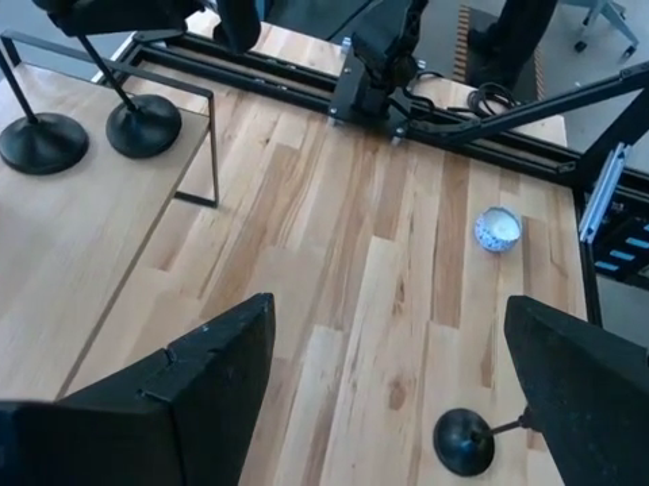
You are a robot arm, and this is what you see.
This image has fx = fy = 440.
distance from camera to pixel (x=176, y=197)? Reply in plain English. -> In this image, the depth of pixel (x=176, y=197) is roughly 22.8 inches.
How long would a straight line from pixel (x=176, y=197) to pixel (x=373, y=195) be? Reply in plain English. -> From pixel (x=176, y=197) to pixel (x=373, y=195) it is 10.7 inches.
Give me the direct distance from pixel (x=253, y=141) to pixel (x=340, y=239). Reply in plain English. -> The distance separating pixel (x=253, y=141) and pixel (x=340, y=239) is roughly 8.1 inches.
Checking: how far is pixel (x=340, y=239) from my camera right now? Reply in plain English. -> The camera depth at pixel (x=340, y=239) is 23.2 inches.
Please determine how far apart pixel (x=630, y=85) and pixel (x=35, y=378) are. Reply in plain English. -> The direct distance between pixel (x=630, y=85) and pixel (x=35, y=378) works out to 28.3 inches.
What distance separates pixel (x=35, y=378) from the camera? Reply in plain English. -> Judging by eye, pixel (x=35, y=378) is 12.2 inches from the camera.
